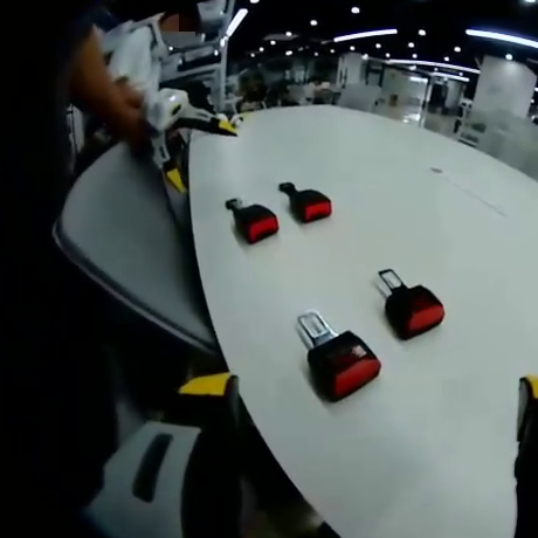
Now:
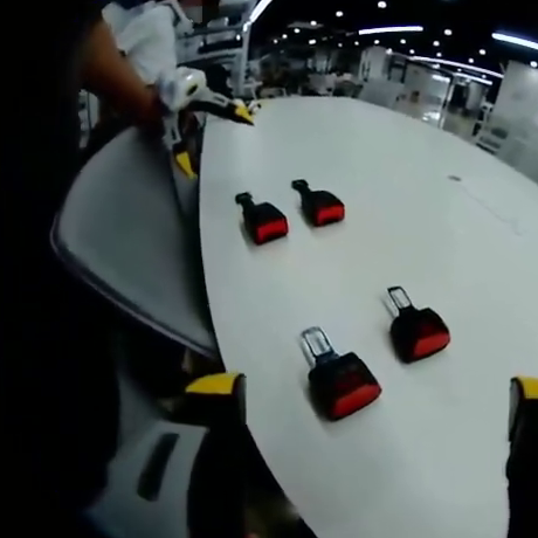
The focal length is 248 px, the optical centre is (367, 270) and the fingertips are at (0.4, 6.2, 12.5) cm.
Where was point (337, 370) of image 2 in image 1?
[335, 349]
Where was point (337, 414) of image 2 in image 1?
[338, 393]
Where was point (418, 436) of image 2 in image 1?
[423, 411]
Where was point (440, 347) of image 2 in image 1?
[436, 322]
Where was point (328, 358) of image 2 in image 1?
[325, 339]
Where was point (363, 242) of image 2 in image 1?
[351, 234]
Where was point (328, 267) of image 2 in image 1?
[319, 258]
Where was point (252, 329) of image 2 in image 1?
[249, 320]
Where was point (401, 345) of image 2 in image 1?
[397, 323]
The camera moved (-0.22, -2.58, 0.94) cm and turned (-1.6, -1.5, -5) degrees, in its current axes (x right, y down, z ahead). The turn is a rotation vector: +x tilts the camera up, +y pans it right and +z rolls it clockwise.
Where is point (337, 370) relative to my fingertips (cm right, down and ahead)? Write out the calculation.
Same point in image 1: (335, 349)
Lens distortion: too large to triangulate
Depth by eye ≈ 19.0 cm
Right of the camera ≈ -2.4 cm
Down from the camera ≈ 8.2 cm
Offset = (right, down, depth) - fingertips = (-2.4, 8.2, 19.0) - (0.4, 6.2, 12.5) = (-2.8, 2.0, 6.5) cm
Is that point where the fingertips would close? no
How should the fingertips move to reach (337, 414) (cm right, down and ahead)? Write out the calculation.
Same point in image 1: (338, 393)
Lens distortion: too large to triangulate
Depth by eye ≈ 17.4 cm
Right of the camera ≈ -2.4 cm
Down from the camera ≈ 11.6 cm
Offset = (right, down, depth) - fingertips = (-2.4, 11.6, 17.4) - (0.4, 6.2, 12.5) = (-2.8, 5.4, 4.9) cm
Is that point where the fingertips would close? no
